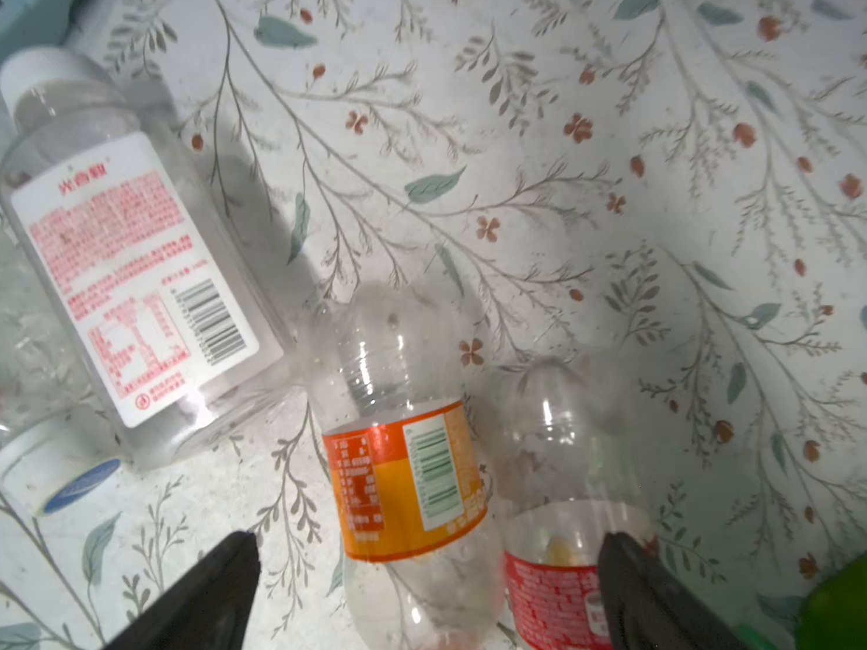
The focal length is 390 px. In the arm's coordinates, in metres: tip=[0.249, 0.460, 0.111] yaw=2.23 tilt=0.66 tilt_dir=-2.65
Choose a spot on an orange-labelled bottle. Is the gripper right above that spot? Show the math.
Orange-labelled bottle: pixel (406, 473)
Where the gripper would land: (413, 515)
Offset right in the picture ~ -0.003 m
Offset up in the picture ~ 0.012 m
Picture right, in the arm's axes = (cos(yaw), sin(yaw)) = (cos(2.23), sin(2.23)) = (-0.612, 0.790)
Picture up, in the arm's axes = (-sin(yaw), cos(yaw)) = (-0.790, -0.612)
Move = offset right * picture right + offset up * picture up = -0.003 * (-0.612, 0.790) + 0.012 * (-0.790, -0.612) = (-0.008, -0.010) m
Target = tip + move = (0.249, 0.460) + (-0.008, -0.010) = (0.241, 0.450) m
Distance to move = sqrt((-0.008)**2 + (-0.010)**2) = 0.013 m
Lined up (within 0.02 m)? 0.013 < 0.02, so yes
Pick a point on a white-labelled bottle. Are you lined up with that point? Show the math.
White-labelled bottle: pixel (133, 279)
Where the gripper would land: (413, 515)
Offset right in the picture ~ -0.099 m
Offset up in the picture ~ 0.076 m
Picture right, in the arm's axes = (cos(yaw), sin(yaw)) = (cos(2.23), sin(2.23)) = (-0.612, 0.790)
Picture up, in the arm's axes = (-sin(yaw), cos(yaw)) = (-0.790, -0.612)
Move = offset right * picture right + offset up * picture up = -0.099 * (-0.612, 0.790) + 0.076 * (-0.790, -0.612) = (0.001, -0.125) m
Target = tip + move = (0.249, 0.460) + (0.001, -0.125) = (0.250, 0.335) m
Distance to move = sqrt(0.001**2 + (-0.125)**2) = 0.125 m
Lined up (within 0.02 m)? 0.125 >= 0.02, so no
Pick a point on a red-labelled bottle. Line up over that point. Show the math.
Red-labelled bottle: pixel (552, 588)
Where the gripper would land: (413, 515)
Offset right in the picture ~ 0.048 m
Offset up in the picture ~ -0.026 m
Picture right, in the arm's axes = (cos(yaw), sin(yaw)) = (cos(2.23), sin(2.23)) = (-0.612, 0.790)
Picture up, in the arm's axes = (-sin(yaw), cos(yaw)) = (-0.790, -0.612)
Move = offset right * picture right + offset up * picture up = 0.048 * (-0.612, 0.790) + (-0.026) * (-0.790, -0.612) = (-0.009, 0.054) m
Target = tip + move = (0.249, 0.460) + (-0.009, 0.054) = (0.240, 0.514) m
Distance to move = sqrt((-0.009)**2 + 0.054**2) = 0.055 m
Lined up before the move (within 0.02 m)? 0.055 >= 0.02, so no
